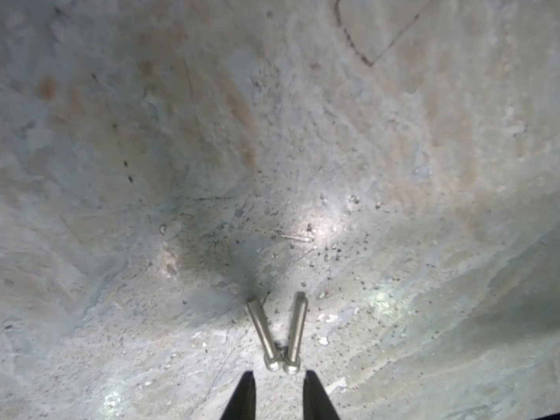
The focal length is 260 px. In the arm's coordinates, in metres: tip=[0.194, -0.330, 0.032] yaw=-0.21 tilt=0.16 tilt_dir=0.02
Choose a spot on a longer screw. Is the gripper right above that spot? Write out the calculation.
Longer screw: pixel (272, 356)
Where the gripper would land: (271, 323)
Error right in the image ≈ 0.000 m
Error up in the image ≈ -0.017 m
Image right, in the arm's axes = (cos(yaw), sin(yaw)) = (cos(-0.21), sin(-0.21)) = (0.978, -0.208)
Image up, in the arm's axes = (-sin(yaw), cos(yaw)) = (0.208, 0.978)
Move = error right × image right + error up × image up = 0.000 × (0.978, -0.208) + (-0.017) × (0.208, 0.978) = (-0.004, -0.017) m
New position = tip + move = (0.194, -0.330) + (-0.004, -0.017) = (0.190, -0.347) m
Length of the move = √((-0.004)² + (-0.017)²) = 0.017 m
Lined up (within 0.02 m)? 0.017 < 0.02, so yes
